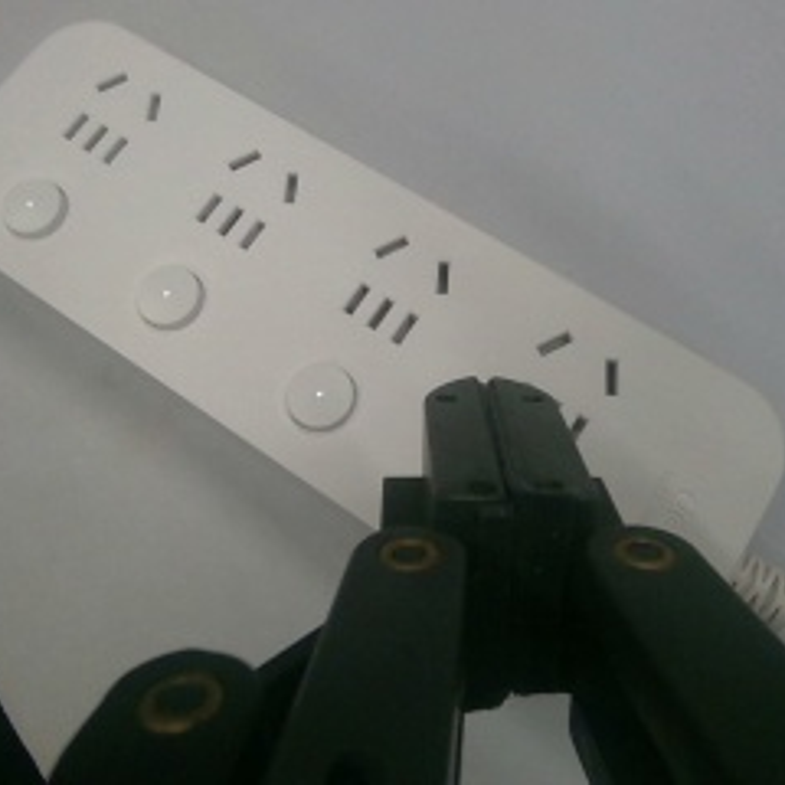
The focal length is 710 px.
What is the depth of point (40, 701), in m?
0.17
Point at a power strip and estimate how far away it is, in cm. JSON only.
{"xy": [256, 279], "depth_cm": 15.9}
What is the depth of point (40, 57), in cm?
17.8
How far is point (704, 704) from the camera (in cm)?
5.2
